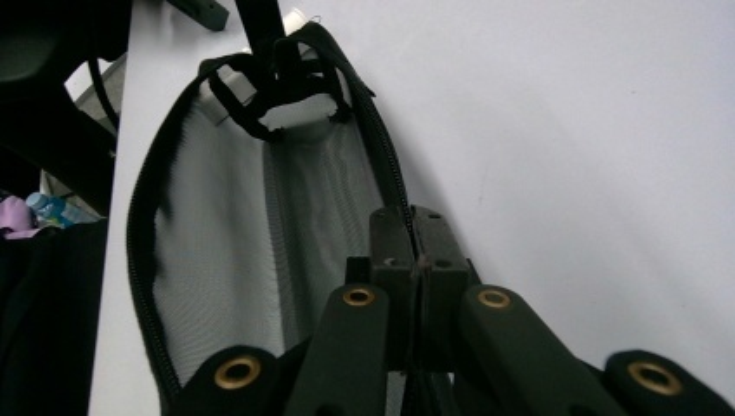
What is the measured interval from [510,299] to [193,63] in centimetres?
28.7

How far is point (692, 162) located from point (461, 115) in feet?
0.343

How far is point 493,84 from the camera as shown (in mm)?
209

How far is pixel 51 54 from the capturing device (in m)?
0.296

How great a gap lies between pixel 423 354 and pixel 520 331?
24 millimetres

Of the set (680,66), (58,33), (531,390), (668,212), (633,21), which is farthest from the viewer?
(58,33)

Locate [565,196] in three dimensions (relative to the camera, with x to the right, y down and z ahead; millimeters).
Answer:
(90, -5, 170)

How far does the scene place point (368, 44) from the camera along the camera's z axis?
0.245m

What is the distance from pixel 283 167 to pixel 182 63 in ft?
0.460

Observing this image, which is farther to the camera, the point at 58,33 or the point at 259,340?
the point at 58,33

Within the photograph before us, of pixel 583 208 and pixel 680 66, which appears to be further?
pixel 680 66

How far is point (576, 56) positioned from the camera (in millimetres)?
206

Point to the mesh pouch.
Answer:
(262, 243)

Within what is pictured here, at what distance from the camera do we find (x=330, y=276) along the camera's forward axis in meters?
0.180

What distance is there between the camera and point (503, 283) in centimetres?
15.8

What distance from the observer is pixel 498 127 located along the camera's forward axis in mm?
195

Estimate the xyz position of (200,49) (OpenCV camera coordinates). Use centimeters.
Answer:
(-12.6, -12.0, 28.4)

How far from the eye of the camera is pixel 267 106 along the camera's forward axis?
0.205m
